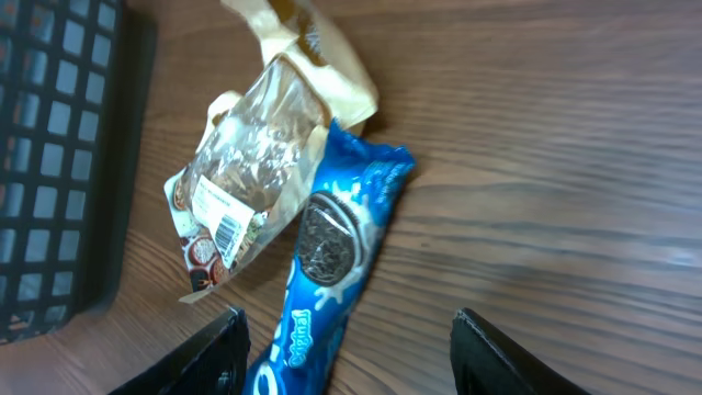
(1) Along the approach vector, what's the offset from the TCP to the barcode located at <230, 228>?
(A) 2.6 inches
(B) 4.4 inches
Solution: B
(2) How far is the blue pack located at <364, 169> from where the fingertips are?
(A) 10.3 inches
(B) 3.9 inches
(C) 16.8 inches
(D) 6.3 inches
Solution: B
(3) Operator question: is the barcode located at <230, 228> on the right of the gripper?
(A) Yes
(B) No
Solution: B
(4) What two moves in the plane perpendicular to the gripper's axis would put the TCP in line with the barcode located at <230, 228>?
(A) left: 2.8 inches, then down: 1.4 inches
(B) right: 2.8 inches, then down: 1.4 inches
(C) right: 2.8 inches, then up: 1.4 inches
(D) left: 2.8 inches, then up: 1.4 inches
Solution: A
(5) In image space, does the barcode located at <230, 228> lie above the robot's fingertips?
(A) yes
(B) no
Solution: A
